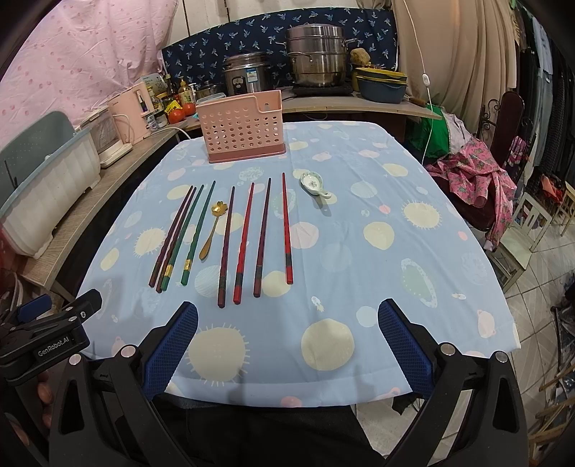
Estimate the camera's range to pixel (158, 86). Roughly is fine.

It's 0.95 meters away.

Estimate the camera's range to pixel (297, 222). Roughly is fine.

It's 0.32 meters away.

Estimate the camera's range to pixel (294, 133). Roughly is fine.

It's 0.57 meters away.

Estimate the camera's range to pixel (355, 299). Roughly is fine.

It's 0.23 meters away.

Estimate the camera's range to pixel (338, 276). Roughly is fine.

It's 0.25 meters away.

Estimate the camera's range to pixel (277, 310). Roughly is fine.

It's 0.23 meters away.

